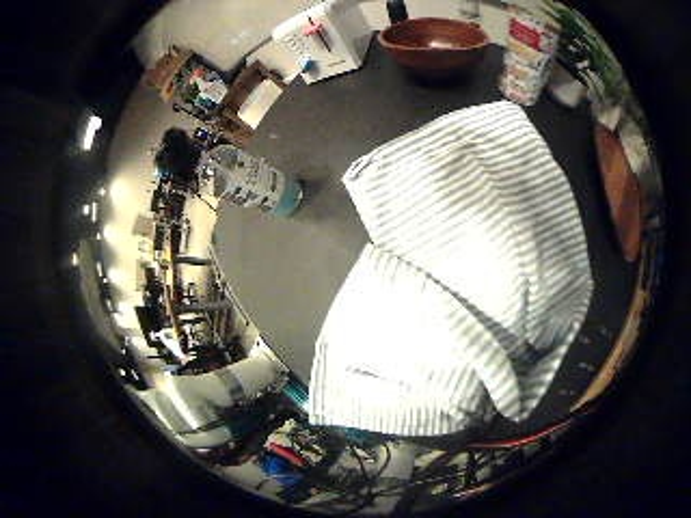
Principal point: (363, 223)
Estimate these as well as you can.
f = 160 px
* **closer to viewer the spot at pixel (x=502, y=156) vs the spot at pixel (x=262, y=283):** the spot at pixel (x=502, y=156)
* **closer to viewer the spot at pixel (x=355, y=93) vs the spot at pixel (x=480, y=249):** the spot at pixel (x=480, y=249)
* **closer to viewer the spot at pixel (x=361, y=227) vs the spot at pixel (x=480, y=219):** the spot at pixel (x=480, y=219)
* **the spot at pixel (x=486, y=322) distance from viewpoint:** 135mm
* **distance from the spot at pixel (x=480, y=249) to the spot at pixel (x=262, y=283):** 364mm
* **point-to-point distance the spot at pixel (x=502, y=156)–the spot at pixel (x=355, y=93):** 291mm
